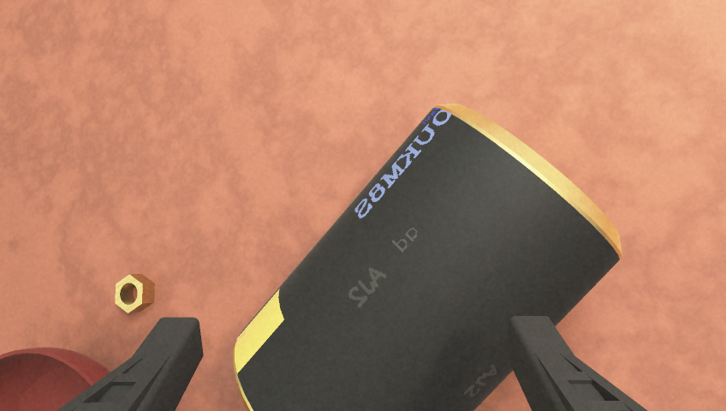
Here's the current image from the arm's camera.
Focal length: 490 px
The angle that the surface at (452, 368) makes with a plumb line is 52°.
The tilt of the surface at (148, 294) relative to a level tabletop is 90°.
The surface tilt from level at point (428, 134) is 46°.
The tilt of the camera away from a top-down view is 19°.
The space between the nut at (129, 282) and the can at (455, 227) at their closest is 8.0 cm.
